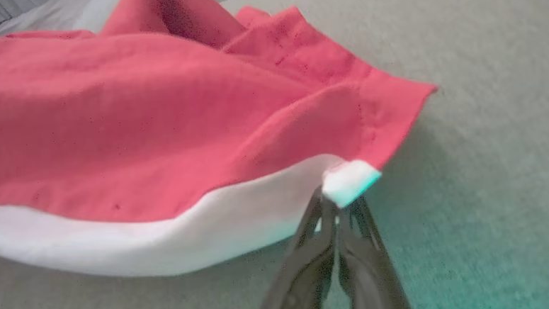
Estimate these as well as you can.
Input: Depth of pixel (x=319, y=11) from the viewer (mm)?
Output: ~247 millimeters
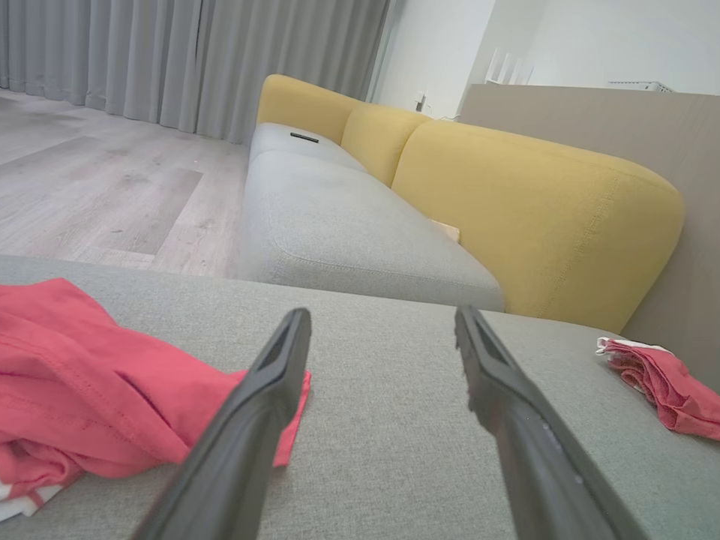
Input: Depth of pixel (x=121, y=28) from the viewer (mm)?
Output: ~2961 millimeters
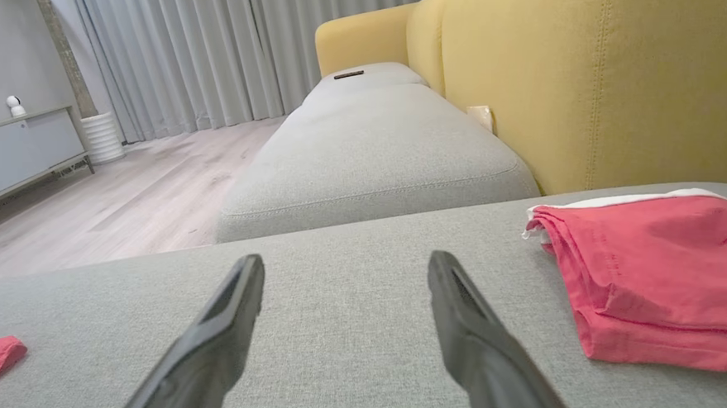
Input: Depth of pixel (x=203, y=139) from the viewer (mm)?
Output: ~3371 millimeters
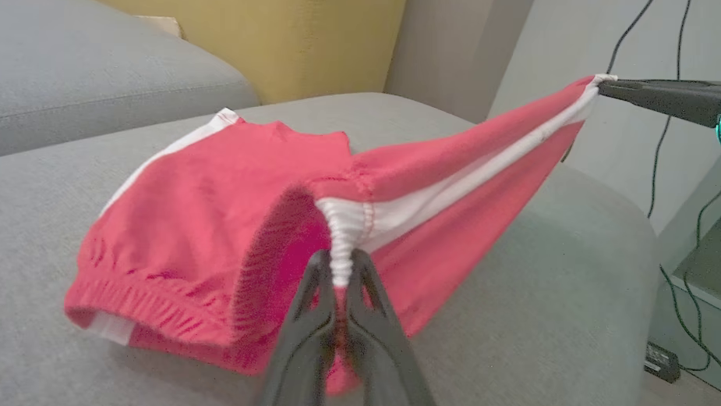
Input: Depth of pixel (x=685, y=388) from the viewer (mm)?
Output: ~724 millimeters
